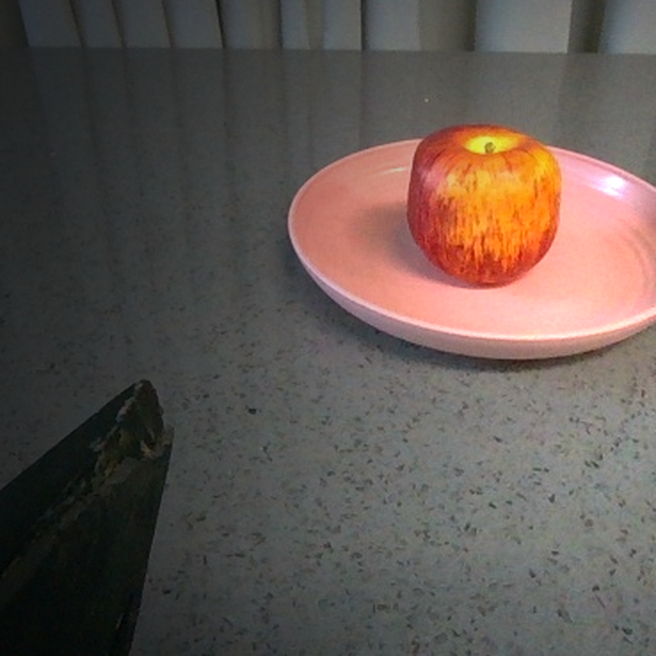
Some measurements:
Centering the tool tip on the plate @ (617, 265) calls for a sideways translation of 4.2 in right.
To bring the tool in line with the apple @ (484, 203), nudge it right.
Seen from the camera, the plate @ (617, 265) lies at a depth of 13.7 in.
